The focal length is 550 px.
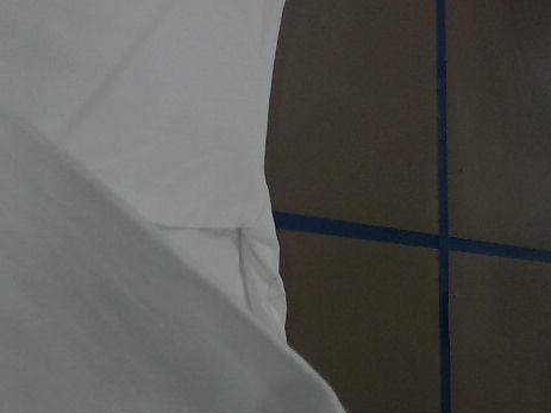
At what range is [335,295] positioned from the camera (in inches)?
12.66

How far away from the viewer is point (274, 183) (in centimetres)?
31.1

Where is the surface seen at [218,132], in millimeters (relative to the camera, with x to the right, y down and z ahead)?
(-29, -38, 292)

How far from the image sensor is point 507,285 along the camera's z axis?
418mm

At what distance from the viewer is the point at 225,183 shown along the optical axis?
0.288 m

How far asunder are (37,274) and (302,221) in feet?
0.472

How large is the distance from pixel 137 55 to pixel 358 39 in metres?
0.155

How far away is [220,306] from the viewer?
9.52 inches

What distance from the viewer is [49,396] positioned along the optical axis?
0.225 meters

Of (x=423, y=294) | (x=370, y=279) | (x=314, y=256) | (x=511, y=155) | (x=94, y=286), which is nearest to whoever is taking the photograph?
(x=94, y=286)

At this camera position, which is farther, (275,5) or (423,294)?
(423,294)

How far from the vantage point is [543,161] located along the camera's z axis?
472 millimetres

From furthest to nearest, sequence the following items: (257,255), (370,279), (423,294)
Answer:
(423,294) → (370,279) → (257,255)

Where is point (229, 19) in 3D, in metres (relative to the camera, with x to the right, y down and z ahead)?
(-0.025, -0.101, 0.309)

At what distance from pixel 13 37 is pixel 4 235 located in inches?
3.34

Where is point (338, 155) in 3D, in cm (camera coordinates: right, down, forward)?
(3.9, -3.1, 34.0)

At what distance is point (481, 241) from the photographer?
1.335 ft

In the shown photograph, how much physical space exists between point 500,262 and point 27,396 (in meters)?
0.336

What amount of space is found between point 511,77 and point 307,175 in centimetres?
24.1

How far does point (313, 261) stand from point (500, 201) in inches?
7.59

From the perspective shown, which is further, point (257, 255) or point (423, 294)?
point (423, 294)

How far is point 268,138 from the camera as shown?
313 millimetres

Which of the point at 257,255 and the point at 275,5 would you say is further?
the point at 275,5
